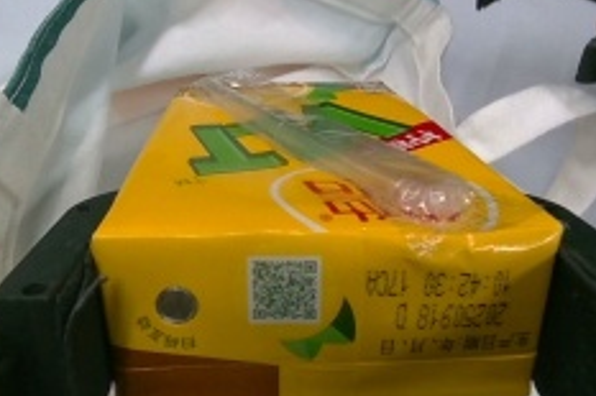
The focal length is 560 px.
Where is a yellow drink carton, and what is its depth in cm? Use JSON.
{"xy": [323, 325], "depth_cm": 7.1}
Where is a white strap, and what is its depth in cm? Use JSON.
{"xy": [528, 113], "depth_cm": 23.6}
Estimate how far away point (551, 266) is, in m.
0.07
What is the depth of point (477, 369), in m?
0.07
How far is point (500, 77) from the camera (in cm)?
39.5
